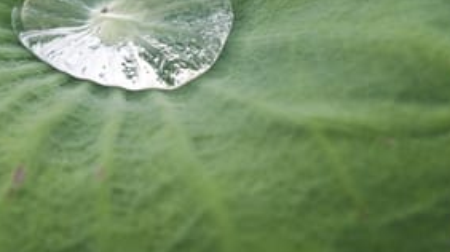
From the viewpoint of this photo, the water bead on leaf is 44.3 cm away.
